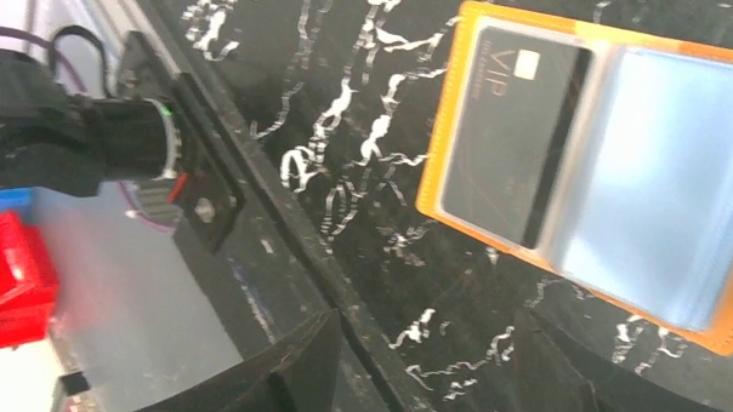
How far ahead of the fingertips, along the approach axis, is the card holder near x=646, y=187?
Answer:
2.4 in
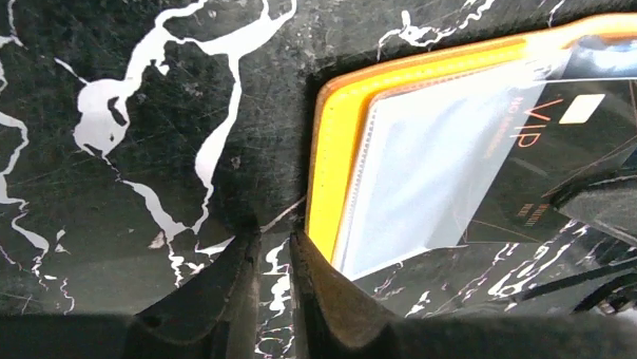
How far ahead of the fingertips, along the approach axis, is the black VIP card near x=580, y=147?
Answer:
0.8 in
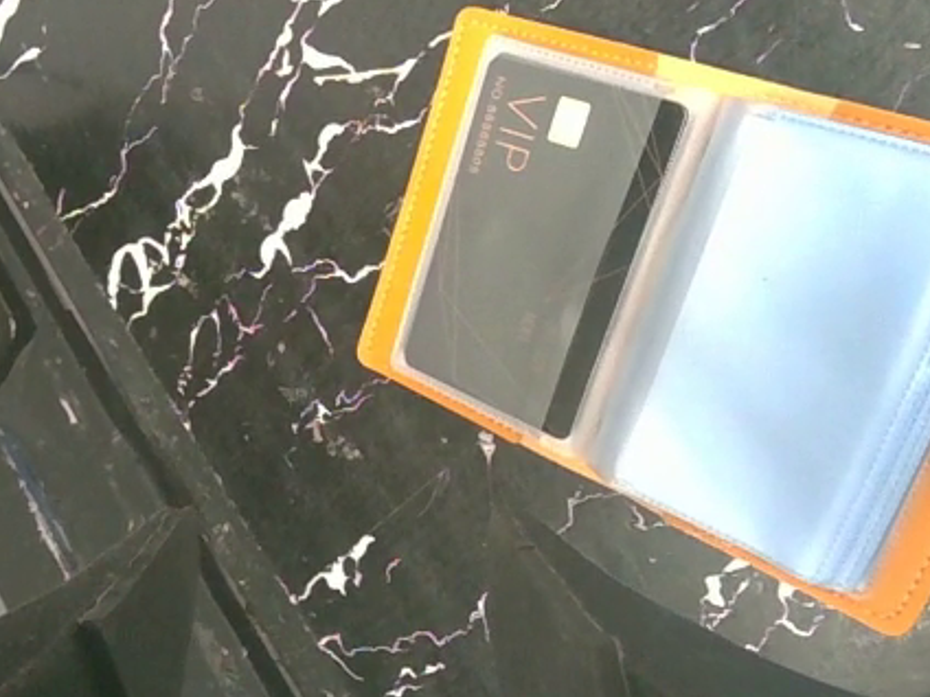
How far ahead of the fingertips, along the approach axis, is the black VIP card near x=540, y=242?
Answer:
4.1 in
